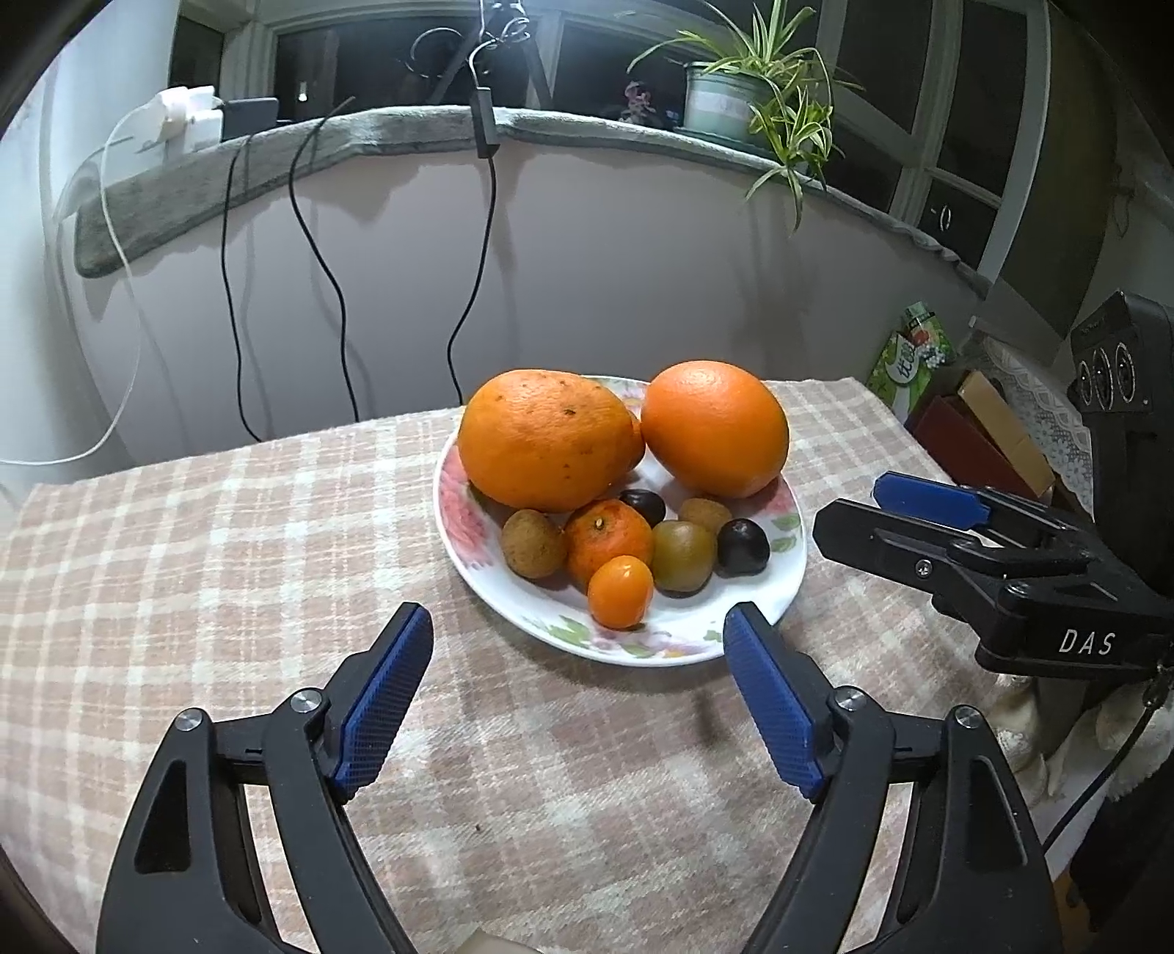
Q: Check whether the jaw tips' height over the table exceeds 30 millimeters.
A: yes
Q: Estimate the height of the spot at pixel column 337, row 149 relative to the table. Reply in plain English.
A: It's 163 millimeters up.
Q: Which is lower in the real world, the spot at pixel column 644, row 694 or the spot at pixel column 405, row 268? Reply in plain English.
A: The spot at pixel column 644, row 694 is lower.
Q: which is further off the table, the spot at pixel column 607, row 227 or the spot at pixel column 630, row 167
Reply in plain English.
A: The spot at pixel column 630, row 167 is higher.
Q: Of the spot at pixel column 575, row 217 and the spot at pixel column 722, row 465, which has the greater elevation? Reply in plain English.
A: The spot at pixel column 575, row 217 is higher.
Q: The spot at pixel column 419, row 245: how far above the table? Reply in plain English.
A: It's 61 millimeters up.
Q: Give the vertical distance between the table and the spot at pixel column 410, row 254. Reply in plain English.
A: It's 53 millimeters up.
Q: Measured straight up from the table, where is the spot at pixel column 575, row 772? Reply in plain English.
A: It's 0 millimeters up.
